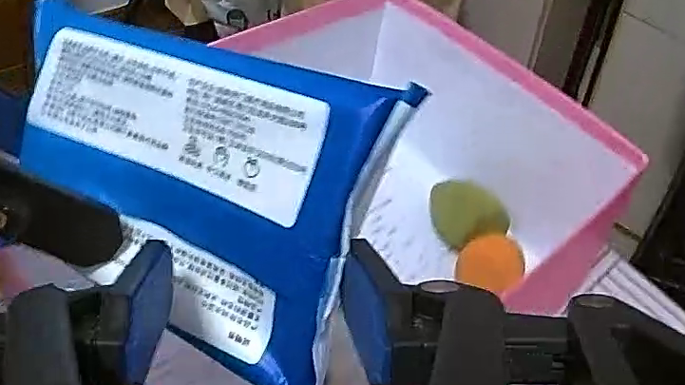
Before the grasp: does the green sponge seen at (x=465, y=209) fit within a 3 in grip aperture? yes
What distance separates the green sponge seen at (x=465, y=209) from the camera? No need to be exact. 15 in
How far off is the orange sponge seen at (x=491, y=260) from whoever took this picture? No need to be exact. 14 in
